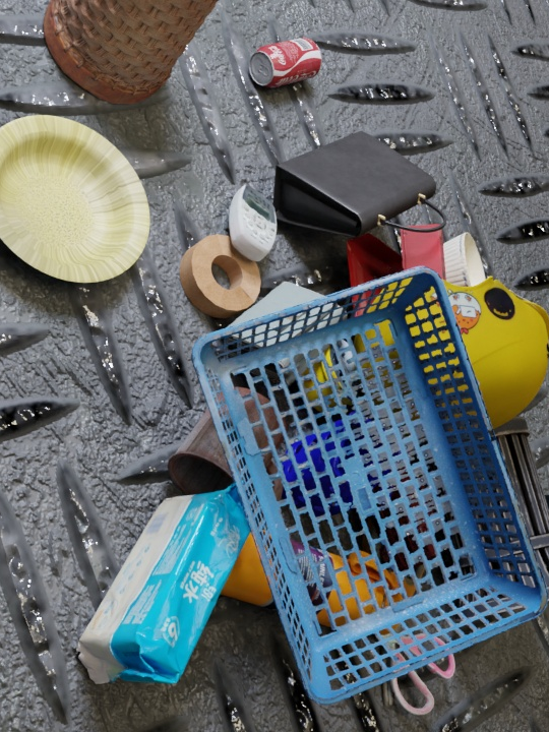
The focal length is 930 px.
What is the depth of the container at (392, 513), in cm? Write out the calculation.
Edges: (309, 303), (433, 662)
Real size ≈ 37.6 cm
Apparent size = √((433 - 309)² + (662 - 303)²) = 380 px
Depth = focal length × real size / apparent size = 930 × 37.6 / 380 = 92.0 cm
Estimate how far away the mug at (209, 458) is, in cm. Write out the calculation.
Edges: (168, 467), (276, 467)
Real size ≈ 11.5 cm
Apparent size = 276 - 168 = 108 px
Depth = focal length × real size / apparent size = 930 × 11.5 / 108 = 99.0 cm
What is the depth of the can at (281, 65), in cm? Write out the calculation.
Edges: (249, 72), (322, 54)
Real size ≈ 9.9 cm
Apparent size = √((322 - 249)² + (72 - 54)²) = 75 px
Depth = focal length × real size / apparent size = 930 × 9.9 / 75 = 122.8 cm
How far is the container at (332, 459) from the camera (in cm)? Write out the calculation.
Edges: (294, 506), (397, 444)
Real size ≈ 13.6 cm
Apparent size = √((397 - 294)² + (506 - 444)²) = 120 px
Depth = focal length × real size / apparent size = 930 × 13.6 / 120 = 105.4 cm
